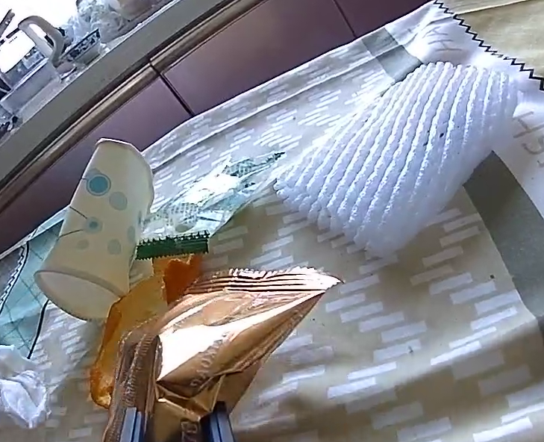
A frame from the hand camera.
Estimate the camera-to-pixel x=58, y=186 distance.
65.0 cm
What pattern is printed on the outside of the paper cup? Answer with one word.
Dots
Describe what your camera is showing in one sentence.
A shiny gold wrapper is by your gripper on a patterned cloth, with a paper cup, orange peel, a clear wrapper with a green edge, a crumpled white tissue and a white foam net around it, and a counter in the background.
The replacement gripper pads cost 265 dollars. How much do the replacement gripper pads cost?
They cost 265 dollars.
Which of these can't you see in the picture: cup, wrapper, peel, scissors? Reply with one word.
Scissors
